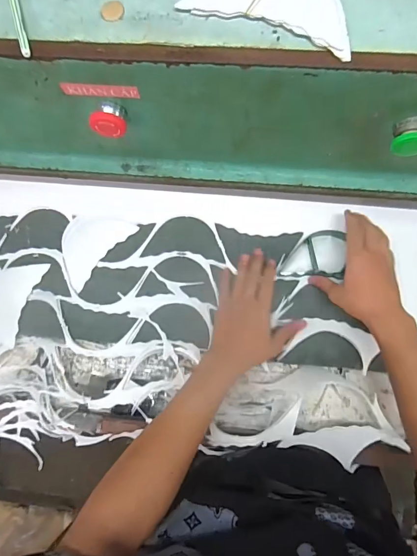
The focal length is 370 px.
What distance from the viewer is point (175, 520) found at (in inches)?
15.58

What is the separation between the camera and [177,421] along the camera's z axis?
440 mm

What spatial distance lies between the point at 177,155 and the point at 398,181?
304mm

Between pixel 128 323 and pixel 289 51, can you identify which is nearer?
pixel 289 51

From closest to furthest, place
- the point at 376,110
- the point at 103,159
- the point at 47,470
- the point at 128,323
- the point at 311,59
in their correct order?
the point at 311,59 < the point at 376,110 < the point at 103,159 < the point at 128,323 < the point at 47,470

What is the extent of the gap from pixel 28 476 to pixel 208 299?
4.581 feet

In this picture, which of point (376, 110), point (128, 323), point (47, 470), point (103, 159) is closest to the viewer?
point (376, 110)

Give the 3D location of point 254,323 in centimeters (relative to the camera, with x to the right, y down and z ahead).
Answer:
(6.5, 6.5, 52.8)

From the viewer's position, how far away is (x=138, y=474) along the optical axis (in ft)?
1.31

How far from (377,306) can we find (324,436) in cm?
18.8

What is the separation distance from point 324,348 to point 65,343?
0.40 meters

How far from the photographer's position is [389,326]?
450 millimetres

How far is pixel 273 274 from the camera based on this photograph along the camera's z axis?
0.56 metres

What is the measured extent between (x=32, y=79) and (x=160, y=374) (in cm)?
42.8

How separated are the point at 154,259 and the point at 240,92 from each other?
303mm

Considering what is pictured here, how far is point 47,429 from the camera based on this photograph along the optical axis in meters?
0.58

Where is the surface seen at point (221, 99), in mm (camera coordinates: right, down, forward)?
(13, -181, 376)

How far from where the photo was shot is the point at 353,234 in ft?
1.70

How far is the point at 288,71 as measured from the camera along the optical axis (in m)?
0.33

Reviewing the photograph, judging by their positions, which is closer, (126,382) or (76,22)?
(76,22)

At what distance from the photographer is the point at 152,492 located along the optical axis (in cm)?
39.5

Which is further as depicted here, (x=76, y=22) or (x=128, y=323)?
(x=128, y=323)

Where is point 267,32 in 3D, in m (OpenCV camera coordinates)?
(0.052, -0.216, 0.325)
